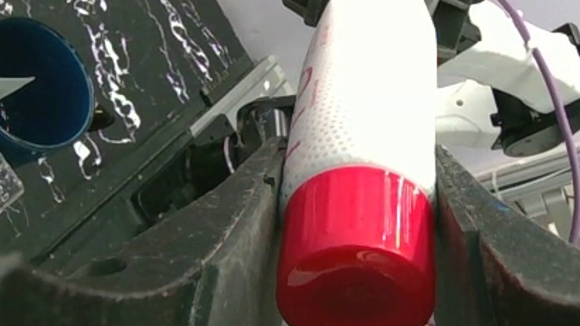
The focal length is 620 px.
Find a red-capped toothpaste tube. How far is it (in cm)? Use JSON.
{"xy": [358, 184], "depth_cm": 11.0}
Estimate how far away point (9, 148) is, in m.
0.35
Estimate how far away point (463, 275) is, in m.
0.09
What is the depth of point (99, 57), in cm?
59.9
